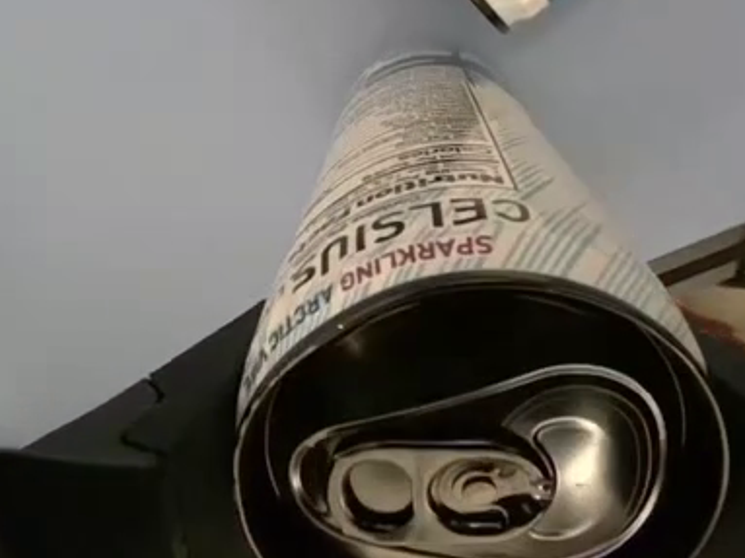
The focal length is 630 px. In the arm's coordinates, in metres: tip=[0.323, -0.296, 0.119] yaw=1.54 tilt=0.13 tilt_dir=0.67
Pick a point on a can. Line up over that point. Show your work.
Can: at (481, 417)
Spot straight below the gripper: (452, 330)
Error right in the picture ≈ -0.003 m
Error up in the picture ≈ 0.013 m, ignoring height (the point only appears below the landing spot because of the viewpoint)
Picture right, in the arm's axes = (cos(yaw), sin(yaw)) = (cos(1.54), sin(1.54)) = (0.031, 1.000)
Picture up, in the arm's axes = (-sin(yaw), cos(yaw)) = (-1.000, 0.031)
Move = error right × picture right + error up × picture up = -0.003 × (0.031, 1.000) + 0.013 × (-1.000, 0.031) = (-0.013, -0.003) m
New position = tip + move = (0.323, -0.296) + (-0.013, -0.003) = (0.310, -0.299) m
Distance to move = √((-0.013)² + (-0.003)²) = 0.013 m
Lined up before the move (within 0.02 m)? 0.013 < 0.02, so yes
